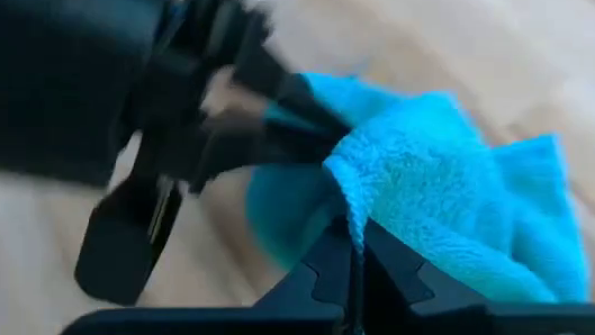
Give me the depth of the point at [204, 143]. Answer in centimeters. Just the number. 14.2
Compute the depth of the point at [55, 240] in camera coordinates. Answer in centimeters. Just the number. 25.4
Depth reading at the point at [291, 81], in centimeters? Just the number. 15.7
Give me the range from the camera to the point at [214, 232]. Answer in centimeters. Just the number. 22.7
